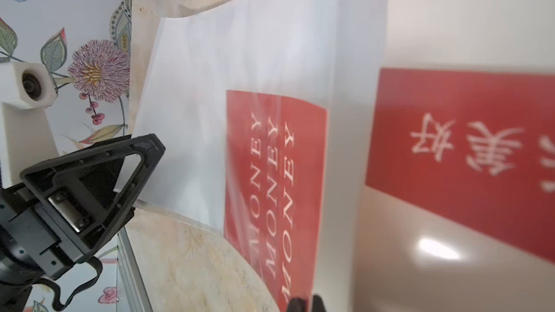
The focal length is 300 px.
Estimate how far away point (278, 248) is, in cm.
14.4
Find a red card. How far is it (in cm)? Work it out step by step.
Position in the image: (276, 126)
Opposite edges: (273, 297), (276, 95)
Size in the image = √((276 − 273)² + (297 − 95)²) = 202 px
True size ≈ 10.0 cm
Depth = focal length × true size ÷ size in the image = 300 × 10.0 ÷ 202 = 14.9 cm
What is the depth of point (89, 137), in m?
0.488
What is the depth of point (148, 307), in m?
0.419
